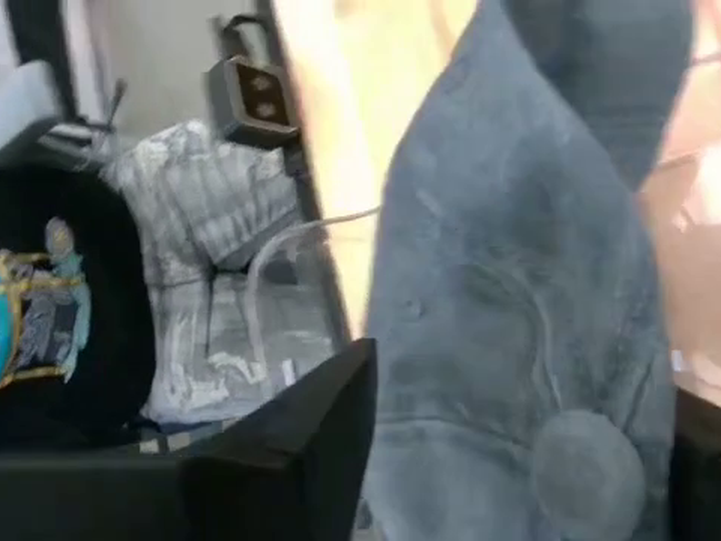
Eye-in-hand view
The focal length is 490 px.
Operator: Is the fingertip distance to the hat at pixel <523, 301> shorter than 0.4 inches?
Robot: no
